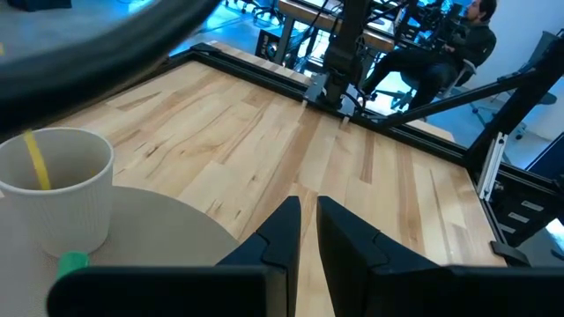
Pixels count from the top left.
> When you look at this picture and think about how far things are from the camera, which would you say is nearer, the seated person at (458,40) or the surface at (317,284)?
the surface at (317,284)
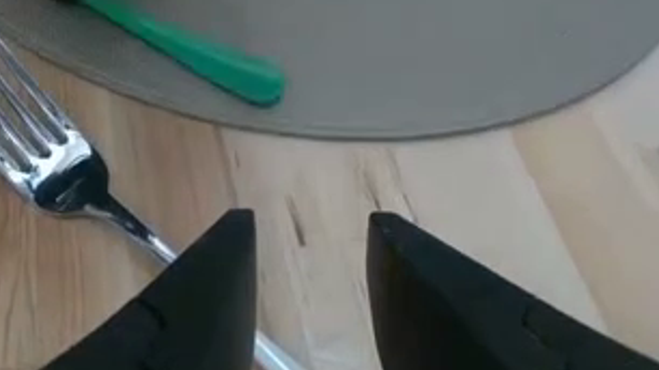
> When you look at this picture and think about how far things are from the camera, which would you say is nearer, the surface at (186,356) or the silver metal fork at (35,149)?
the surface at (186,356)
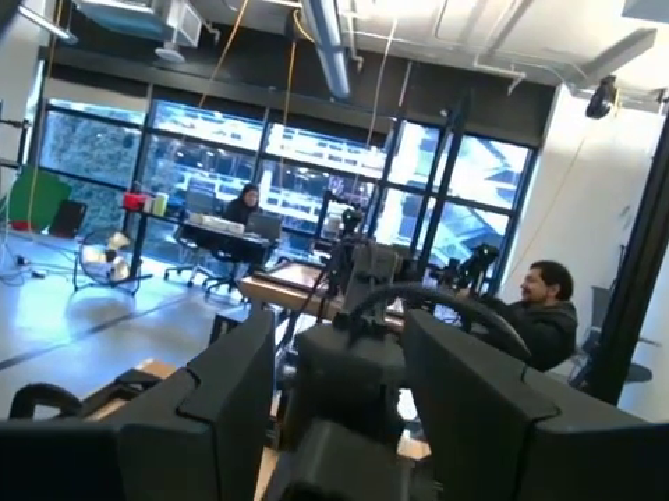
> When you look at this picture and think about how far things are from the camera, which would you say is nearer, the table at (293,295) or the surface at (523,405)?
the surface at (523,405)
